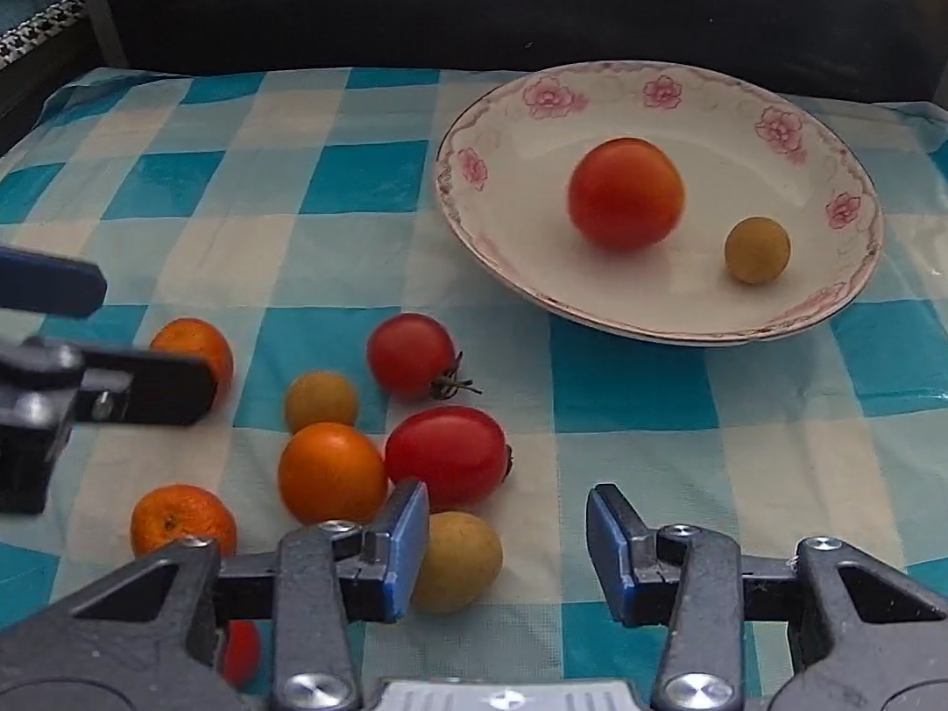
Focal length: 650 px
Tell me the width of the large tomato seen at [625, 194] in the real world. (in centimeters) 4.3 centimeters
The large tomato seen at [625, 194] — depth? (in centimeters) 22.6 centimeters
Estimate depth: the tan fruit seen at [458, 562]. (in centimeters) 15.8 centimeters
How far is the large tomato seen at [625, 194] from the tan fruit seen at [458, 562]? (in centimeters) 13.9 centimeters
